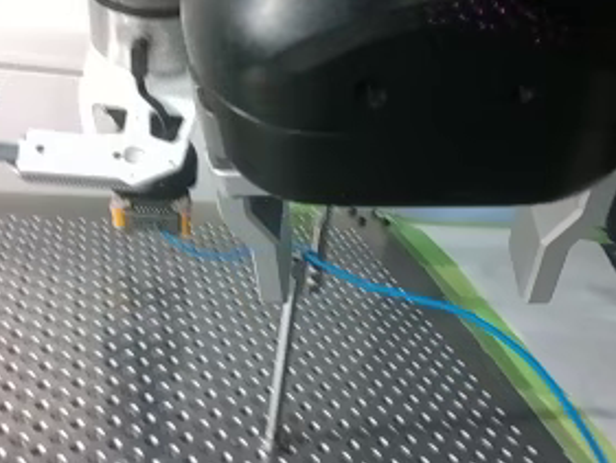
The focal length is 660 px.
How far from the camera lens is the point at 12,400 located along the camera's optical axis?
1.345 ft

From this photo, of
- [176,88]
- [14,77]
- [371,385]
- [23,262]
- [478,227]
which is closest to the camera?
[176,88]

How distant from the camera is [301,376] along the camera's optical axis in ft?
1.553

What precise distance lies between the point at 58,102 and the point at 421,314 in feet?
2.548

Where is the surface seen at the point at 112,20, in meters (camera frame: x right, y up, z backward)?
(-0.118, 0.127, -0.422)

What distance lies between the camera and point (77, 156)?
1.388ft

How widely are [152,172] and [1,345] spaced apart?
163mm

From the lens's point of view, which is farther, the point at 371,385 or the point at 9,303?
the point at 9,303

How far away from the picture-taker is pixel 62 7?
1.118 m

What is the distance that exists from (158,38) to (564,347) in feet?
1.376

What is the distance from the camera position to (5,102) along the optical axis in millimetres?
1089

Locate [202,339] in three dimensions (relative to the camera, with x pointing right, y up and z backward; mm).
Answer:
(-78, -80, -500)

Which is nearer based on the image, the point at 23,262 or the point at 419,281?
the point at 23,262

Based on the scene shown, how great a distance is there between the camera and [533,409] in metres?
0.475

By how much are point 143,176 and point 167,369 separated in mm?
134

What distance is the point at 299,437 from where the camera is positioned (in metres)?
0.414

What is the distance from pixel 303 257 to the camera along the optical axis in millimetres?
359

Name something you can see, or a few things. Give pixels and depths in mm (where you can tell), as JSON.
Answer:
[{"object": "blue cable", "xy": [428, 301]}, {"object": "thin post", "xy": [283, 352], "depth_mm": 376}]
